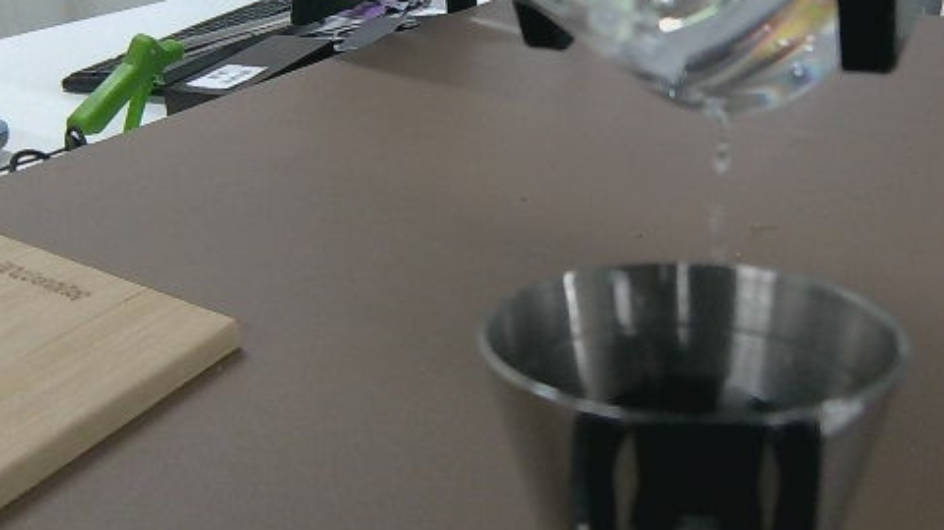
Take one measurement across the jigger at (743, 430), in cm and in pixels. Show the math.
Real size ≈ 4.0 cm
Opposite edges: (509, 430), (876, 430)
Apparent size = 876 − 509 = 367 px
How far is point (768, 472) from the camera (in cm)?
8.9
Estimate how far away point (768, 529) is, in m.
0.093
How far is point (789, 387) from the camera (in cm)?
11.9
